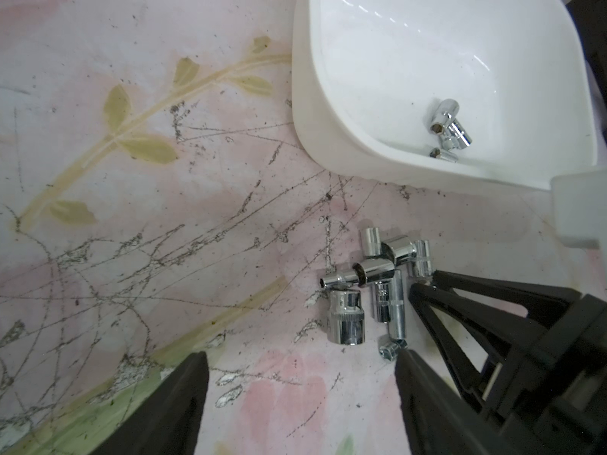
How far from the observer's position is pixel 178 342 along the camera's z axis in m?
0.138

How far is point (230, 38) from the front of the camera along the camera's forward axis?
0.553 ft

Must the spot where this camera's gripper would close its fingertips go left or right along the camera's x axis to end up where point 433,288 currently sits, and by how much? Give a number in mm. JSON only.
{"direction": "right", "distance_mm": 91}

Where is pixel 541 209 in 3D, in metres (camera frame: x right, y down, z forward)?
(0.251, -0.018, 0.269)

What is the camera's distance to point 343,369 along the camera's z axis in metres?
0.170

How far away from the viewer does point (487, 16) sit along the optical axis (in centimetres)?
21.8

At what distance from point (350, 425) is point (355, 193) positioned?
14.6 centimetres

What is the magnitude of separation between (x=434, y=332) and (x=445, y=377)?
4.6cm

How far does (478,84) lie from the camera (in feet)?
0.819

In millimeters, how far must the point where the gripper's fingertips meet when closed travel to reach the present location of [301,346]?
69

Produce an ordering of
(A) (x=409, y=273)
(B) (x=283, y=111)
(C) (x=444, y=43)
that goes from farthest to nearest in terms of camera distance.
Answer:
(C) (x=444, y=43)
(A) (x=409, y=273)
(B) (x=283, y=111)

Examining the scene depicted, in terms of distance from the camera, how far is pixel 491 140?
24.7 cm

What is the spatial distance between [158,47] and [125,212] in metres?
0.096

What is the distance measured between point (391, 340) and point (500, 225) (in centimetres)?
15.7

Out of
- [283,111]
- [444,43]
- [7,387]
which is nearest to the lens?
[7,387]

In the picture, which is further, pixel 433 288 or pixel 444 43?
pixel 444 43

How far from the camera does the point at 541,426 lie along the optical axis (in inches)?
4.50

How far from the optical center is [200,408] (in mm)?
92

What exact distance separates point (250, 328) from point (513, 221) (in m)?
0.263

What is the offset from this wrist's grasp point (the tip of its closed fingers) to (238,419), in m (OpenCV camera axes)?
(-0.036, 0.052, 0.048)

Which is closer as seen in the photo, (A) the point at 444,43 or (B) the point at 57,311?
(B) the point at 57,311

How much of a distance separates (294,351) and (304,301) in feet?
0.093

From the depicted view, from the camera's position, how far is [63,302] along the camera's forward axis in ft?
0.405

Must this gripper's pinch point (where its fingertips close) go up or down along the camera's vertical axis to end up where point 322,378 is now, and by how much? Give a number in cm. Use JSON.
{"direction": "down", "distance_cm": 4.2}

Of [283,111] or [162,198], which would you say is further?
[283,111]

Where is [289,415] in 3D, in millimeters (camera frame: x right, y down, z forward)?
(-8, 105, 155)

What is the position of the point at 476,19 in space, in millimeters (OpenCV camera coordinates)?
(151, -171, 220)
